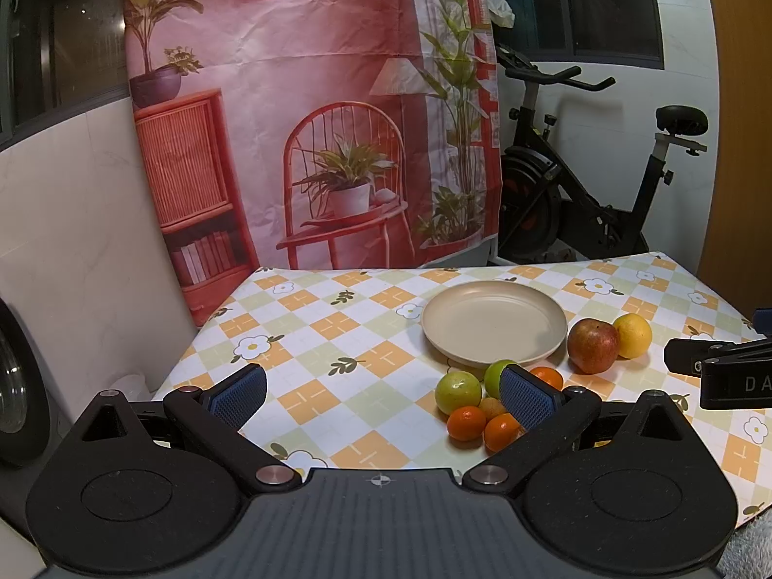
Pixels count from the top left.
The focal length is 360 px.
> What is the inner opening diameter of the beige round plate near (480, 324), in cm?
18.5 cm
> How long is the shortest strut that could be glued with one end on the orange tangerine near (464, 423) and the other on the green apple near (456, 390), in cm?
1.2 cm
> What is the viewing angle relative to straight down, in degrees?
61°
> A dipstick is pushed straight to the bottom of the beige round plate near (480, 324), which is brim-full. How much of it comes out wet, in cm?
2.1 cm
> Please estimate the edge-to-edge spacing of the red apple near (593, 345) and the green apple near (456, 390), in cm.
12.7 cm
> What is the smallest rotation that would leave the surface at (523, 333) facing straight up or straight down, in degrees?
1°
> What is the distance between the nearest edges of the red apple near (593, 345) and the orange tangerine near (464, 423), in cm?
14.1 cm
